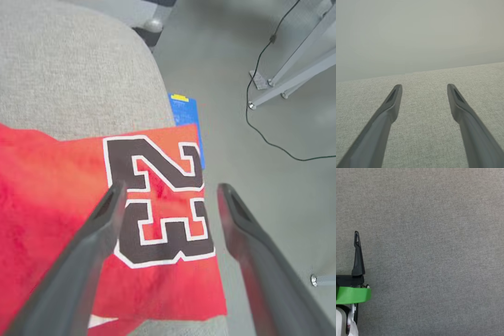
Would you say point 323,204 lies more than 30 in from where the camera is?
Yes.
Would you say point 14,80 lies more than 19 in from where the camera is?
No.
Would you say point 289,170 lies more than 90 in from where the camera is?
No.
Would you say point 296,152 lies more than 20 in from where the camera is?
Yes.
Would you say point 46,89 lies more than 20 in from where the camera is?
No.
